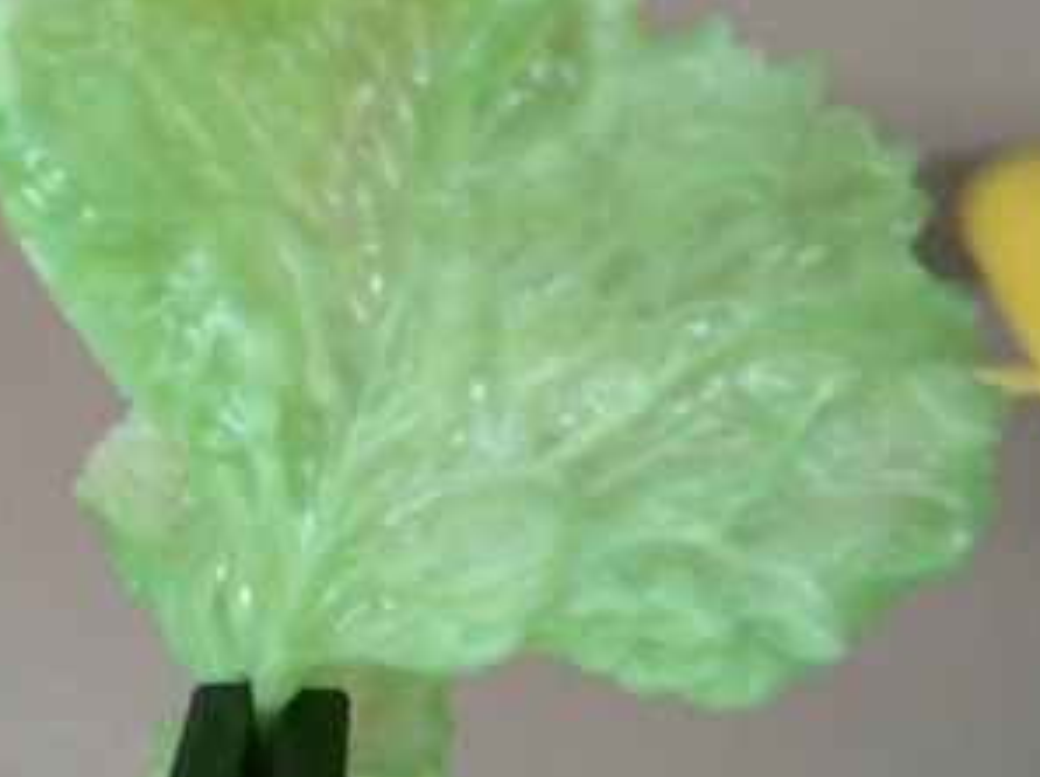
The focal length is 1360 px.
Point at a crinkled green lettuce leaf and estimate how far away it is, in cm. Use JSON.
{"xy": [523, 327], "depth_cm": 14.4}
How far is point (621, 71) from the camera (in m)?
0.141
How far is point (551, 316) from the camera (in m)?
0.144
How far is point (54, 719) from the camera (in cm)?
64.4
